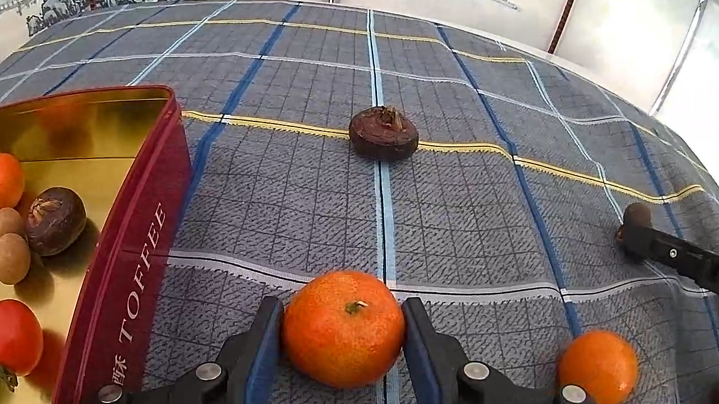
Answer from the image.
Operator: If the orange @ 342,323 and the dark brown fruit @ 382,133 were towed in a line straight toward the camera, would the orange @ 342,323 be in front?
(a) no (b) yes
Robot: b
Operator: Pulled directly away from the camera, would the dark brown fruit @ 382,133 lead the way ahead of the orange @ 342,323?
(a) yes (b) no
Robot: a
